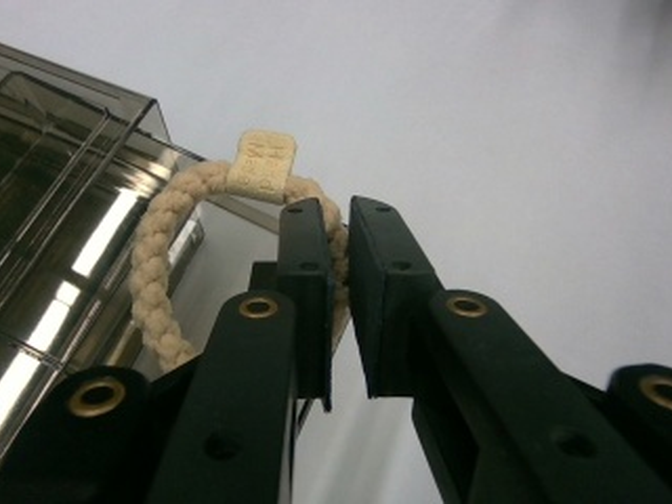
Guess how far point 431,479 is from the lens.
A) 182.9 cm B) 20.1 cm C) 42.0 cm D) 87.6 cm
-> B)
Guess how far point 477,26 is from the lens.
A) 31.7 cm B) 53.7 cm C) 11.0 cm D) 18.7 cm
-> A)
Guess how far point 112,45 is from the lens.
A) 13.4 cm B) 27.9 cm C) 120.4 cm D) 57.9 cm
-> B)
